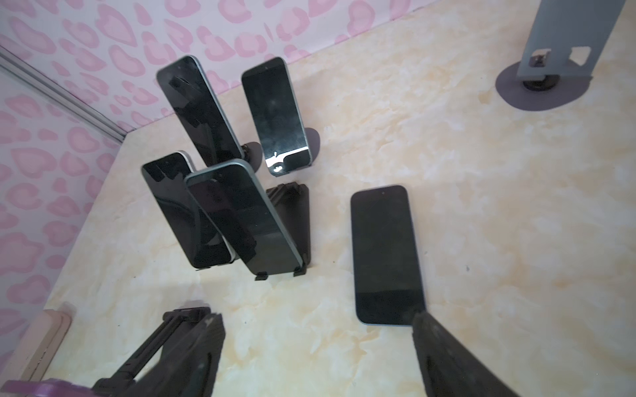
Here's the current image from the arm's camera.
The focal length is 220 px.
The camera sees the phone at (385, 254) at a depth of ten inches.
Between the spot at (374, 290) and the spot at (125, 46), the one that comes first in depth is the spot at (374, 290).
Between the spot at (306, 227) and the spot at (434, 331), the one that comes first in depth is the spot at (434, 331).
